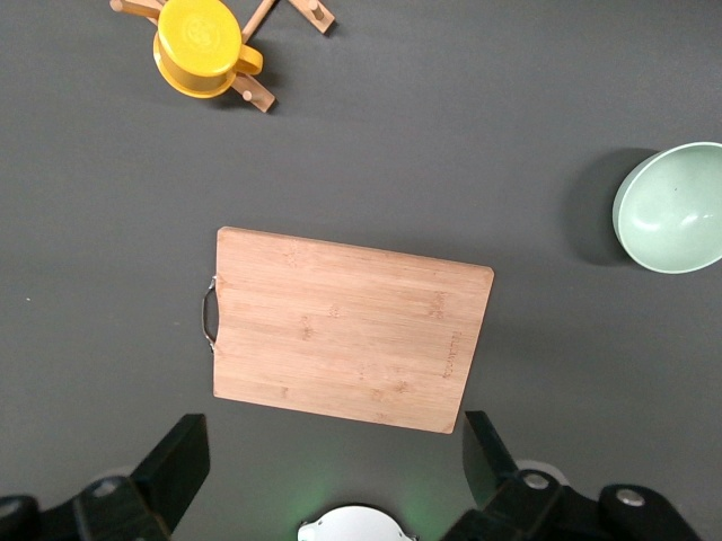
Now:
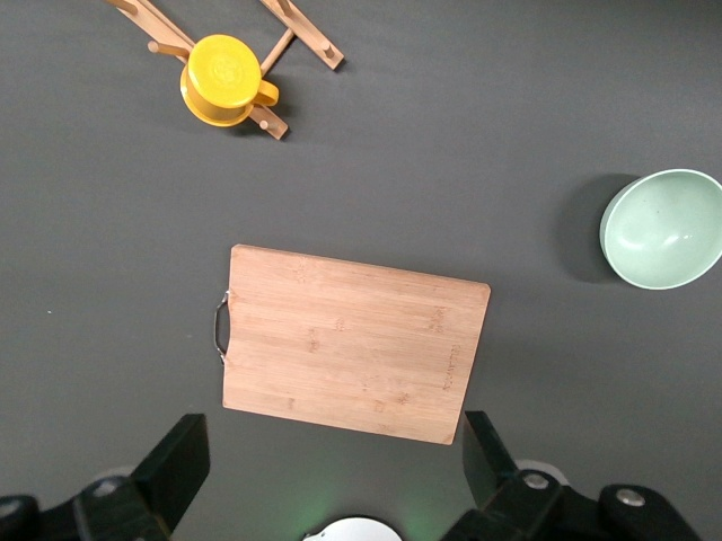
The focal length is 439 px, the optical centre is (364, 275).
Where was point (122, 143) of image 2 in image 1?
[95, 118]
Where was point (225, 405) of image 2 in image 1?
[216, 394]
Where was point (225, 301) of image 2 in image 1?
[212, 287]
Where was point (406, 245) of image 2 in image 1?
[404, 226]
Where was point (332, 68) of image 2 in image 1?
[322, 31]
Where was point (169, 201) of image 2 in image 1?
[149, 180]
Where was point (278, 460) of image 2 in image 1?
[272, 449]
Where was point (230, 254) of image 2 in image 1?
[216, 237]
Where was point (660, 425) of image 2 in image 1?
[669, 412]
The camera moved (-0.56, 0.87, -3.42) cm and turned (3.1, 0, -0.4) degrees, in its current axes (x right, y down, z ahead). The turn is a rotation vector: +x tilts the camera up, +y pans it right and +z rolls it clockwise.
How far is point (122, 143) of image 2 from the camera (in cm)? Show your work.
In image 1: (95, 118)
Lens distortion: small
Corrected for the turn = (95, 118) rotated by (-3.1, 0, 0.4) degrees = (101, 142)
Disparity in x = 101 − 122 = -21 px
Pixels from centre = 101 − 364 = -263 px
Depth = (focal length × move right − pixels from centre × move ahead) / disparity = (439 × (-0.56) − (-263) × (-3.42)) / (-21) = (-245.84 − 899.46) / (-21) = -1145.3 / (-21) = 54.5 cm
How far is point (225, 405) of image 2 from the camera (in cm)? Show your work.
In image 1: (216, 394)
Lens distortion: small
Corrected for the turn = (216, 394) rotated by (-3.1, 0, 0.4) degrees = (213, 419)
Disparity in y = 419 − 405 = 14 px
Pixels from centre = 419 − 275 = 144 px
Depth = (focal length × move down − pixels from centre × move ahead) / disparity = (439 × 0.87 − 144 × (-3.42)) / 14 = (381.93 − (-492.48)) / 14 = 874.41 / 14 = 62.5 cm
